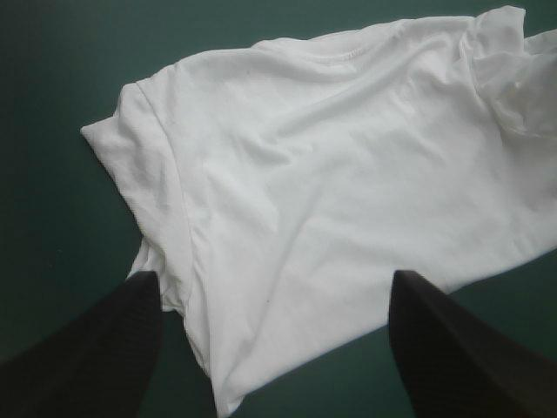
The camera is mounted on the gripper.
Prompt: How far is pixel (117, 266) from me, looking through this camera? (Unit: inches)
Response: 14 in.

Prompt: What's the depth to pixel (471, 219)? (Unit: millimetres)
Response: 427 mm.

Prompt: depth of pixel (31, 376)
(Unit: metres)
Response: 0.07 m.

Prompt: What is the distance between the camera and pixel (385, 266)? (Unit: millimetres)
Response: 399 mm.

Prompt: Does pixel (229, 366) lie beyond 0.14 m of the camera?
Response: Yes.

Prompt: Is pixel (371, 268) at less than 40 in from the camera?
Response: Yes.

